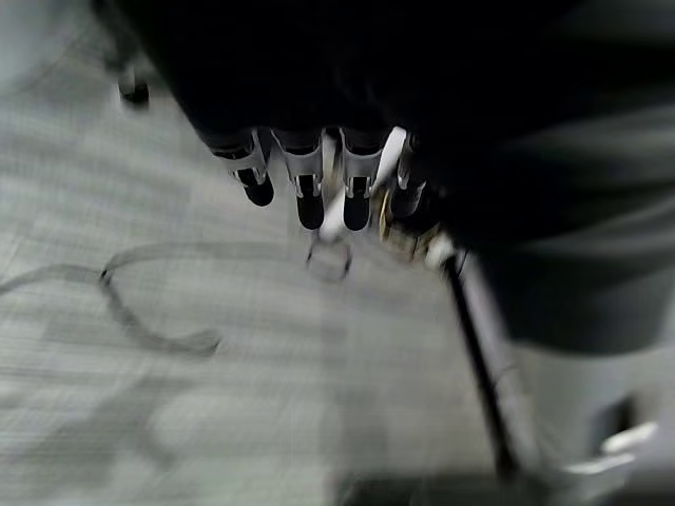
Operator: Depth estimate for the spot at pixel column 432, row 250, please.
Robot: It's 94cm away.
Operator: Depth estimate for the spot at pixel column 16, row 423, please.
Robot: It's 45cm away.
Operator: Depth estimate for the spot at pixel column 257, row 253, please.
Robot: It's 77cm away.
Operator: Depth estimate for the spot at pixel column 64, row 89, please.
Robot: It's 69cm away.
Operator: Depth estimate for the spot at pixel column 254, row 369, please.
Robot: It's 65cm away.
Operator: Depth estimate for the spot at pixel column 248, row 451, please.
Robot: It's 58cm away.
